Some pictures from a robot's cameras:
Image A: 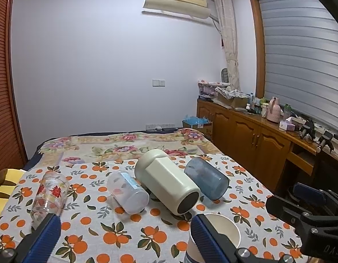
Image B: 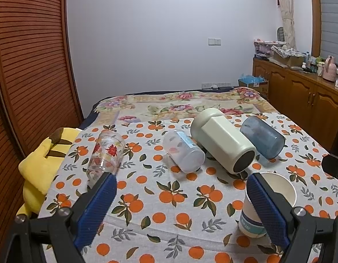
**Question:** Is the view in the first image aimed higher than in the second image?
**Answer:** yes

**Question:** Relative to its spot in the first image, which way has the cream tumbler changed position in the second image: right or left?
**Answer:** right

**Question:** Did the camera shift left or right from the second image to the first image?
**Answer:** right

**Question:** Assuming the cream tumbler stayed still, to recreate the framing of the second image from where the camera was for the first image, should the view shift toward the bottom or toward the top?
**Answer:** toward the bottom

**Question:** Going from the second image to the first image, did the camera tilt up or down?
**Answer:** up

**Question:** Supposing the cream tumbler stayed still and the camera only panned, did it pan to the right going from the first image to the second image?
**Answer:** no

